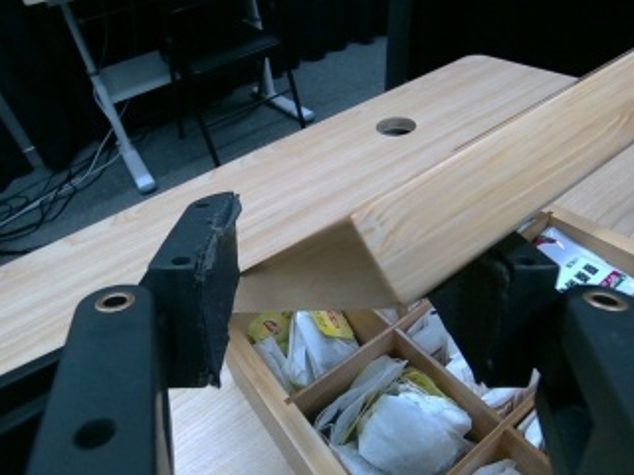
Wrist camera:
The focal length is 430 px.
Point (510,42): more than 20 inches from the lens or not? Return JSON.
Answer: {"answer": true}
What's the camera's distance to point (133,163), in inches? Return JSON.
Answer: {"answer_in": 71.5}
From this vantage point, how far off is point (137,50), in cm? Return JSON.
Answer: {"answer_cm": 198.0}
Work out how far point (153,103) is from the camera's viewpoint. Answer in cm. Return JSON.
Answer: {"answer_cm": 211.5}
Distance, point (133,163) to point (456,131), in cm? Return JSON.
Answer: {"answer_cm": 161.9}
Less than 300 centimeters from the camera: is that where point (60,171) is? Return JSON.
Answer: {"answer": true}
